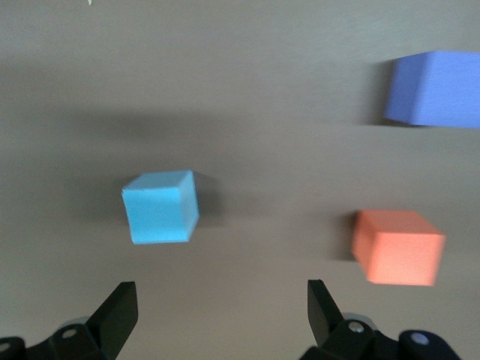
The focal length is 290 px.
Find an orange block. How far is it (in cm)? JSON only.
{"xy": [397, 246], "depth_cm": 28.9}
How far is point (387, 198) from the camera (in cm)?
33.4
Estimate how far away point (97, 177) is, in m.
0.341
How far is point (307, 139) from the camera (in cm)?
31.6
